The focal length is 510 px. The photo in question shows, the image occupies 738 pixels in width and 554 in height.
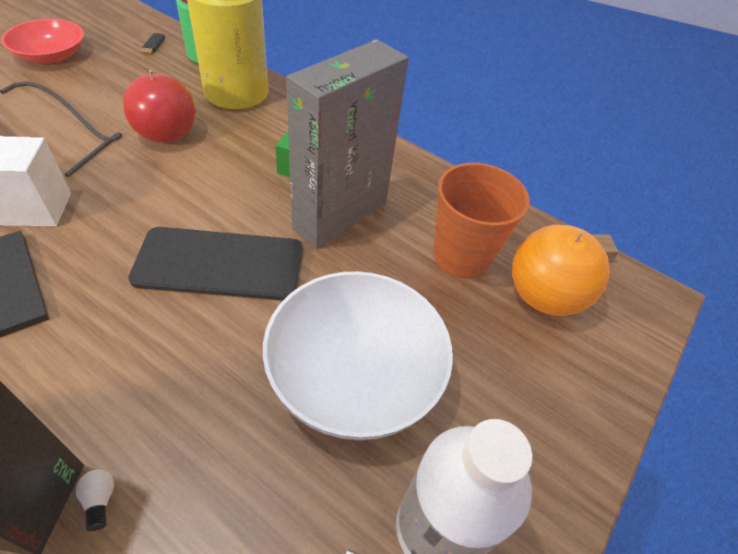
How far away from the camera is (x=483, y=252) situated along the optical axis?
1.500 feet

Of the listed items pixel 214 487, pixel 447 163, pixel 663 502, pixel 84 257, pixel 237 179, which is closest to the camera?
pixel 214 487

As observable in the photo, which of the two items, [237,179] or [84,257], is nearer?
[84,257]

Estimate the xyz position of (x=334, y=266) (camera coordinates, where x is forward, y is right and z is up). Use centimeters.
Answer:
(49.0, -3.3, 1.0)

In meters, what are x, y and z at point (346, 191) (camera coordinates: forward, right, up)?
(0.478, -0.021, 0.080)

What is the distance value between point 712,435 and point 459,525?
1.16 m

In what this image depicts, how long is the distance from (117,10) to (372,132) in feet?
1.85

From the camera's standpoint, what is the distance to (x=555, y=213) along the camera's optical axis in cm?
155.2

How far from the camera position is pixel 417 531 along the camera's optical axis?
0.30m

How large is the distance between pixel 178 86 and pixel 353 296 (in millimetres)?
314

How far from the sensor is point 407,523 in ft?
1.02

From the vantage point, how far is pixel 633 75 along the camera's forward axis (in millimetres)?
2147

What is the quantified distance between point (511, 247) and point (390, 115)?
185 mm

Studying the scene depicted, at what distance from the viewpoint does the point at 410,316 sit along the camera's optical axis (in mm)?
427

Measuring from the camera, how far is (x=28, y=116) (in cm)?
59.0

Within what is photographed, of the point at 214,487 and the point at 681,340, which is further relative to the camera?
the point at 681,340

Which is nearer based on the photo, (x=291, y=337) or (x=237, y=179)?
(x=291, y=337)

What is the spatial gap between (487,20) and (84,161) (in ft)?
7.41

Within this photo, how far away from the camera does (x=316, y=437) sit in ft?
1.26

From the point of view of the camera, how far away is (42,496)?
31.2 centimetres

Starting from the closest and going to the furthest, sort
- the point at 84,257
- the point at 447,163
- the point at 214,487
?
the point at 214,487 < the point at 84,257 < the point at 447,163

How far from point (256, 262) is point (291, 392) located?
14.2 centimetres

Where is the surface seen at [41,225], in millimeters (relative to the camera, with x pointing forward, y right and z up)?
(487, -312, 49)
